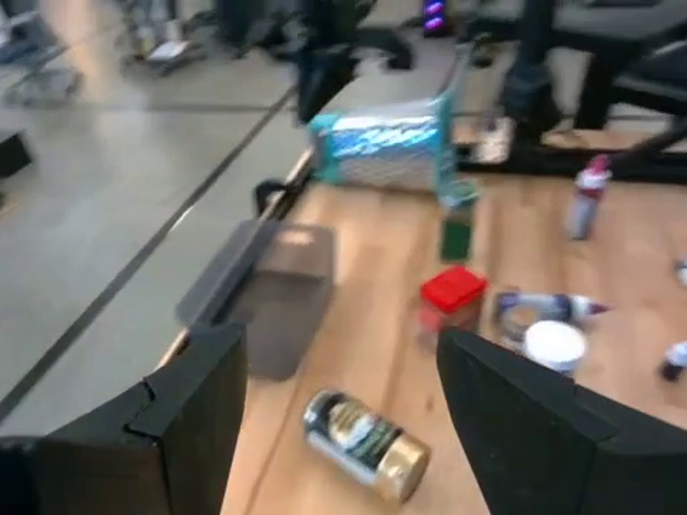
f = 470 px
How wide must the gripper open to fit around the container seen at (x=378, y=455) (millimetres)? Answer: about 55 mm
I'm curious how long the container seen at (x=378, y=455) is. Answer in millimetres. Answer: about 110 mm
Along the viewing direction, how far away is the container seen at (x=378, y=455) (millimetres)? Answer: about 367 mm
